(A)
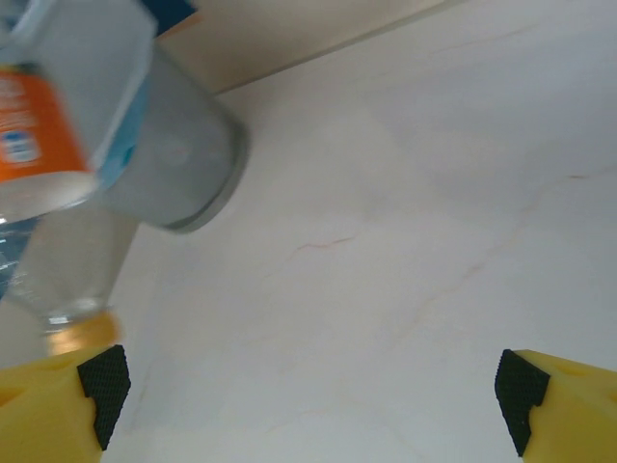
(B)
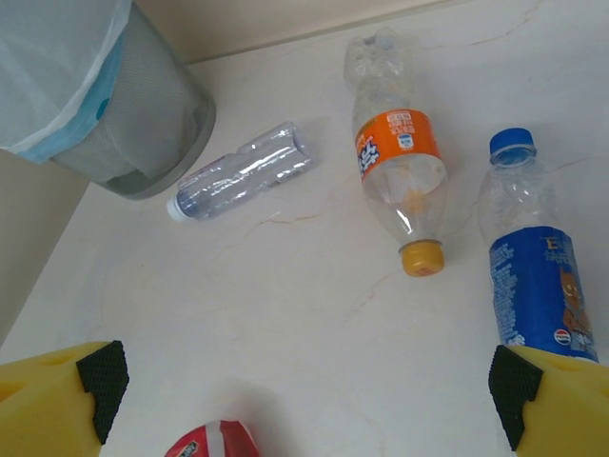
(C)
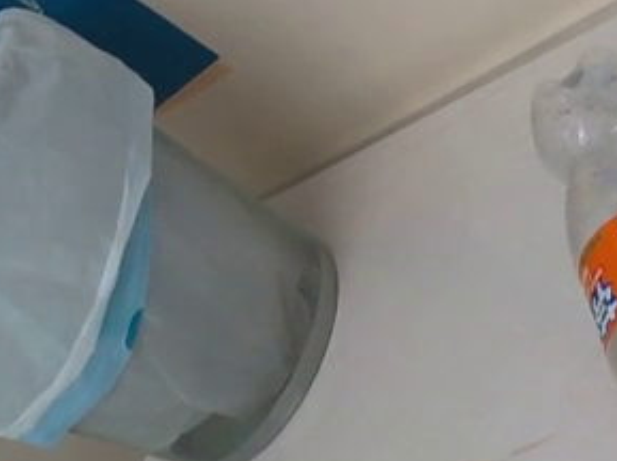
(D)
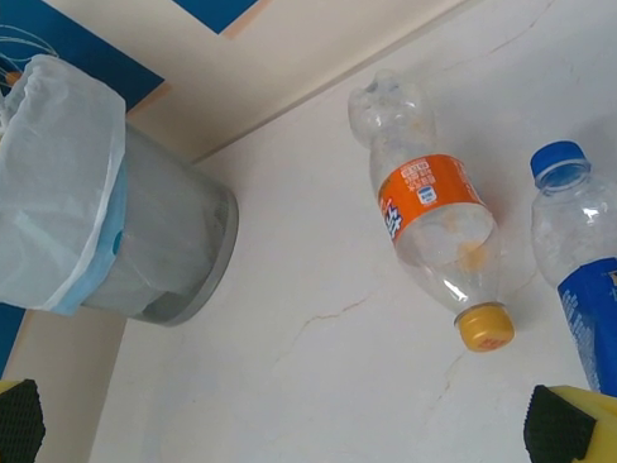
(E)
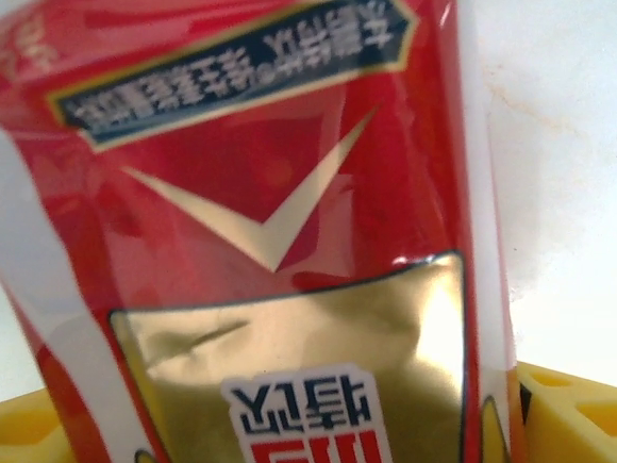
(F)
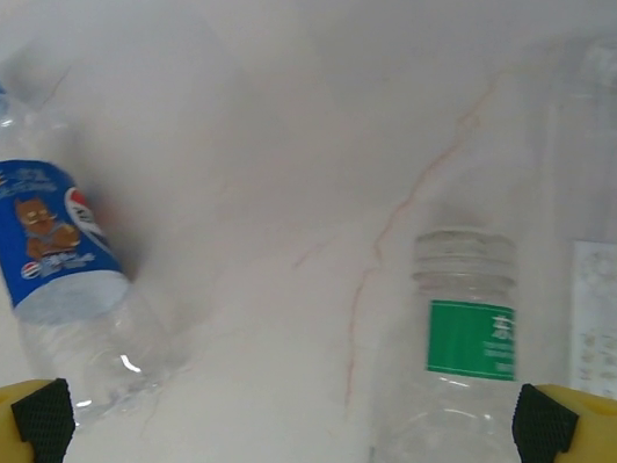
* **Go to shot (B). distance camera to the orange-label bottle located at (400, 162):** 11.4 inches.
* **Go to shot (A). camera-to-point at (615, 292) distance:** 9.4 inches.
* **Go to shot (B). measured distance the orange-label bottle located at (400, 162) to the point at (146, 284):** 13.6 inches.
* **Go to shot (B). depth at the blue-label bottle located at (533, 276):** 8.5 inches.
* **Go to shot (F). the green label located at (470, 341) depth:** 6.6 inches.
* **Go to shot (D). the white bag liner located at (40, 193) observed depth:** 17.6 inches.
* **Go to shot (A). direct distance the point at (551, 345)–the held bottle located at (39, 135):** 12.5 inches.
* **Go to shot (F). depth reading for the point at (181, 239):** 10.1 inches.
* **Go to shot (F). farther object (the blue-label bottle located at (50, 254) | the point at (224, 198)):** The point at (224, 198).
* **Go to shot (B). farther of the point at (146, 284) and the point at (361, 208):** The point at (146, 284).
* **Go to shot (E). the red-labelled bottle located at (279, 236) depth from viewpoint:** 2.3 inches.
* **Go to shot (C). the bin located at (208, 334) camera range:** 22.2 inches.
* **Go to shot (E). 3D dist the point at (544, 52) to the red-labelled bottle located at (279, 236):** 3.4 inches.
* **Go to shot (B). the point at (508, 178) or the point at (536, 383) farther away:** The point at (508, 178).
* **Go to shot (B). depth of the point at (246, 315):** 14.8 inches.
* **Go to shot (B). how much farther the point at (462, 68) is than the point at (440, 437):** 5.1 inches.
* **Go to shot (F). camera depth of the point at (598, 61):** 8.6 inches.
